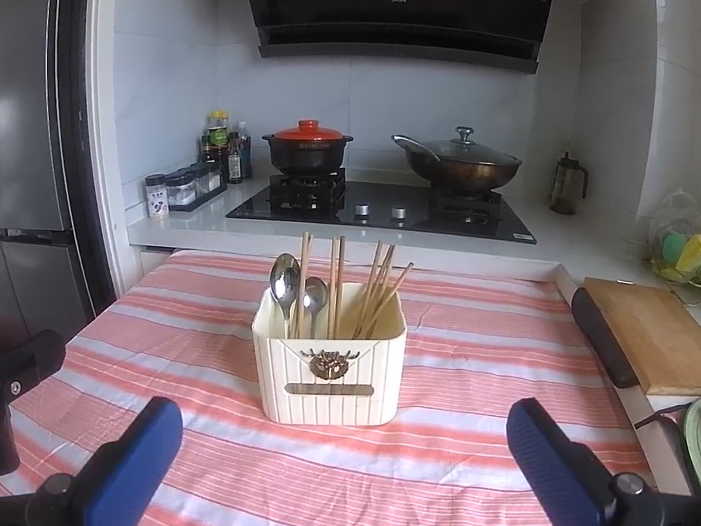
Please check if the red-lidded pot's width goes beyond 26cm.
No.
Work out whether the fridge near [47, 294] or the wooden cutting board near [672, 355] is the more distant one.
The fridge.
